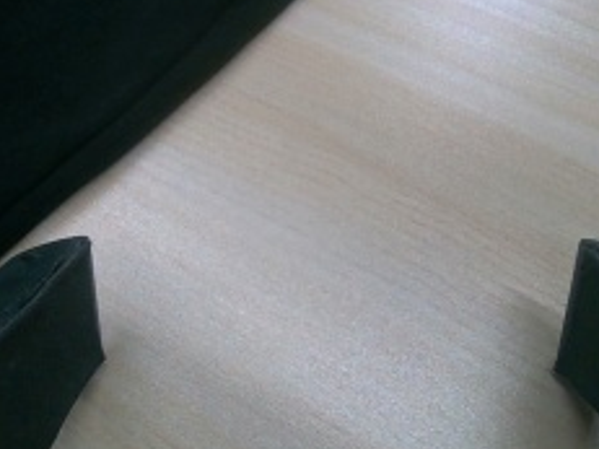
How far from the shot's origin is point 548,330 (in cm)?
11.0

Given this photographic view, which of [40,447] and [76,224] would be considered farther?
[76,224]

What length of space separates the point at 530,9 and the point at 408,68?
40 mm

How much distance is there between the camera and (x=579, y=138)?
131mm

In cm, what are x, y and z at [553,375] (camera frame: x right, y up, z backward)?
(4.7, -2.8, -10.6)

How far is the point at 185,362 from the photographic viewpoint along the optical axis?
0.104m

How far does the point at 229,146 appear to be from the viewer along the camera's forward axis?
12.6 centimetres

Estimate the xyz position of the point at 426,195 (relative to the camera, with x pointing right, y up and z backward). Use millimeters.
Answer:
(27, 6, -122)

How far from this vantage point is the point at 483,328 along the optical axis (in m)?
0.110

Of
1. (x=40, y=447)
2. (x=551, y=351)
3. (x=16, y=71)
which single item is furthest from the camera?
(x=16, y=71)

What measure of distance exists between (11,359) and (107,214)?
0.058 metres

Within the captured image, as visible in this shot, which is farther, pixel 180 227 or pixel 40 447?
pixel 180 227

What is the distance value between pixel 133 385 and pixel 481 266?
7.1 cm

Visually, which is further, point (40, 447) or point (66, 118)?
point (66, 118)

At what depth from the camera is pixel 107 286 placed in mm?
110

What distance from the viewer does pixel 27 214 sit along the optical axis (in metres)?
0.116

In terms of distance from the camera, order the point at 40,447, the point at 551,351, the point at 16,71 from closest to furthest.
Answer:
the point at 40,447 < the point at 551,351 < the point at 16,71

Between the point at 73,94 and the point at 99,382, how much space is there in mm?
67

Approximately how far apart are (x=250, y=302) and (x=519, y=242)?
0.186ft

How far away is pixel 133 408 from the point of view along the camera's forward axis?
0.100 metres

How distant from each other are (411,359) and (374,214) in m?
0.031

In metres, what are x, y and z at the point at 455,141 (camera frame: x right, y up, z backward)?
(0.035, 0.019, -0.129)

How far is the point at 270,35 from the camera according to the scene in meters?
0.142
